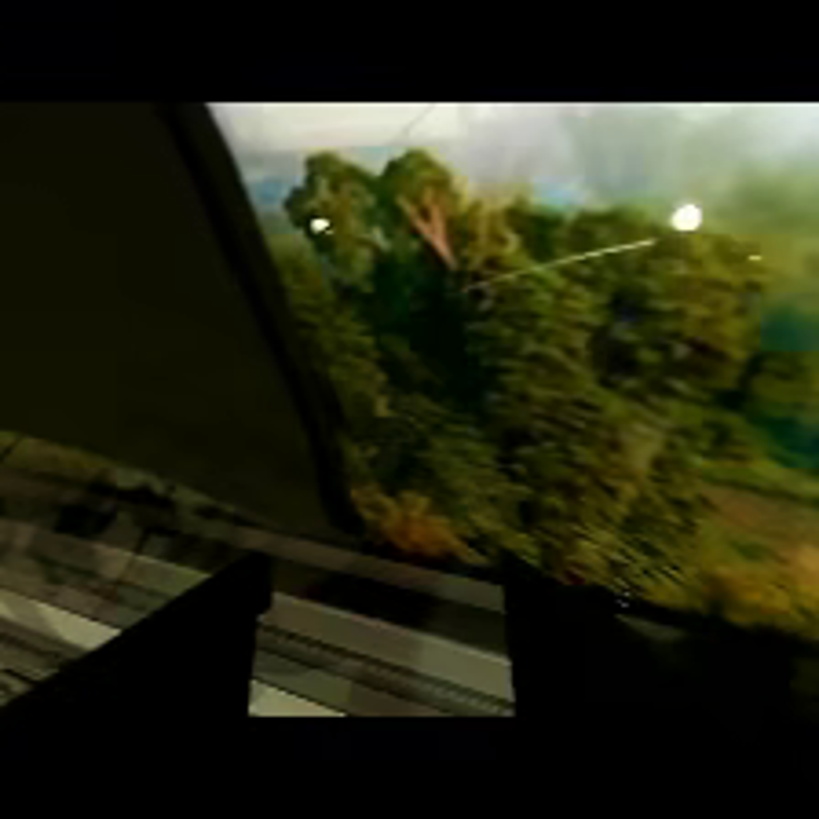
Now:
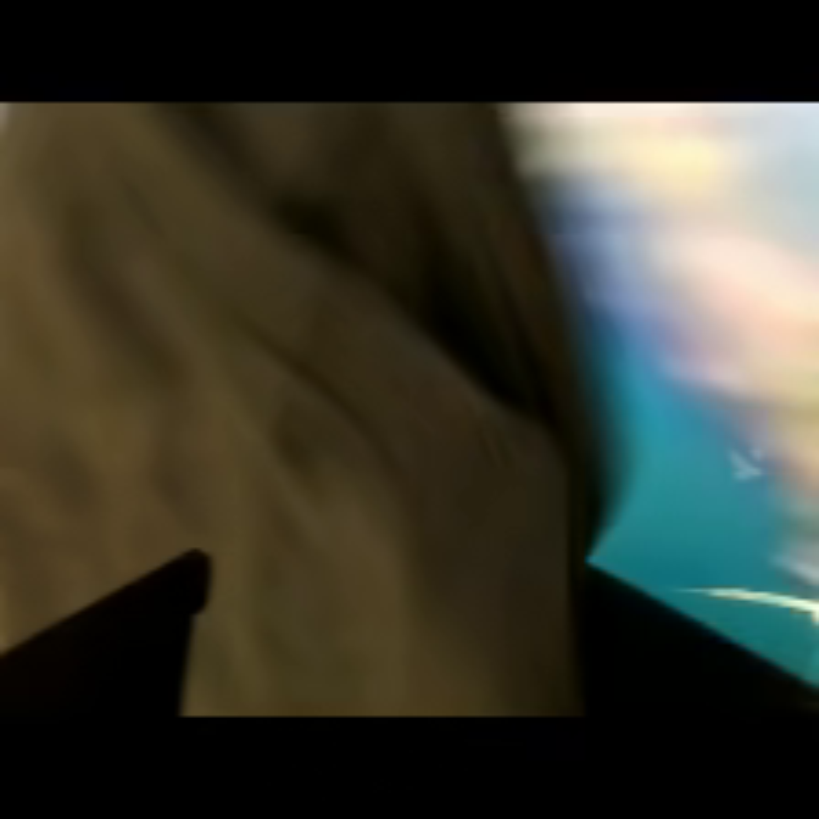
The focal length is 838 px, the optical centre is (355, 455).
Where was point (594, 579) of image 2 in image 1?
on the gripper
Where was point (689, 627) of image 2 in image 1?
on the gripper
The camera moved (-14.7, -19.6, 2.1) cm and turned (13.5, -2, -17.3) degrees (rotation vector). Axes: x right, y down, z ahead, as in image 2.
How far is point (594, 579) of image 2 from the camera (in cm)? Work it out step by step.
Same point in image 1: it moves with the camera, so can't triangulate
Depth: about 15.1 cm
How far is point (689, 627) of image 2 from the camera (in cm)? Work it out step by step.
Same point in image 1: it moves with the camera, so can't triangulate
Depth: about 12.9 cm
